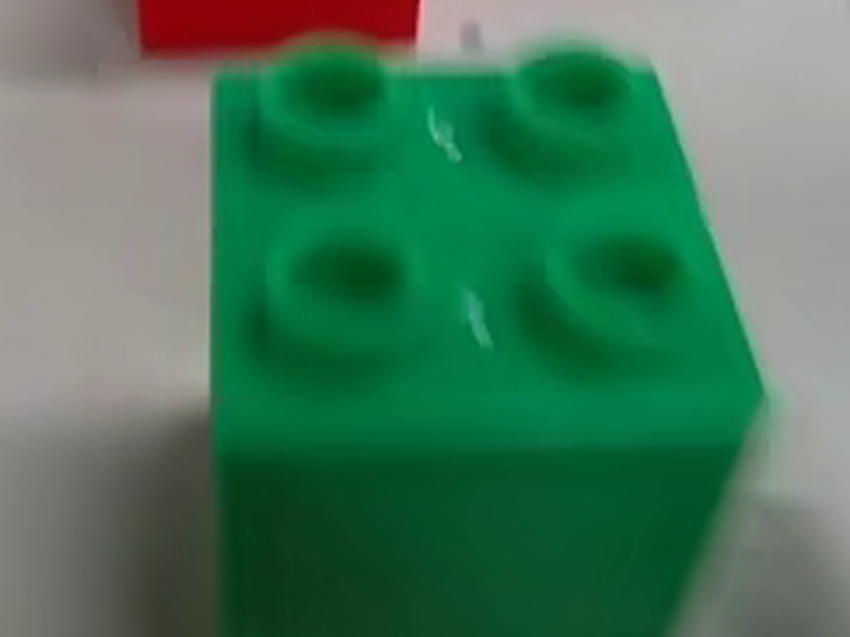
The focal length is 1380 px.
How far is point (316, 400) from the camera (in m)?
0.079
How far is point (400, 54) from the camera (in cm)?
15.3
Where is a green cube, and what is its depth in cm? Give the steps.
Location: (487, 393)
Edge pixels: (215, 388), (760, 388)
Size in pixels = 760 - 215 = 545 px
Real size ≈ 3.1 cm
Distance = focal length * real size / size in pixels = 1380 * 3.1 / 545 = 7.8 cm
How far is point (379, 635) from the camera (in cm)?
9.1
